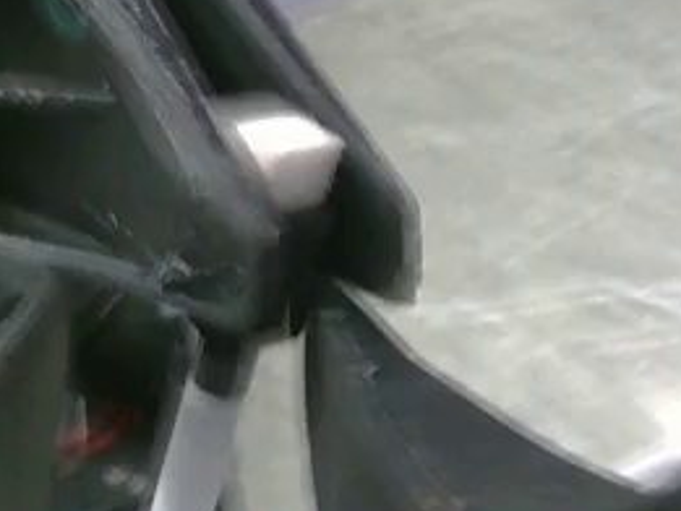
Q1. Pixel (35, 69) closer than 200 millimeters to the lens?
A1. yes

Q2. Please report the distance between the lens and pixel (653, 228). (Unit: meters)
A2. around 0.545 meters

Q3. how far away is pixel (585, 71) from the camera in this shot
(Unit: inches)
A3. around 24.6 inches

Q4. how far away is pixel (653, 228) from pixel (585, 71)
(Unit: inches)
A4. around 5.0 inches

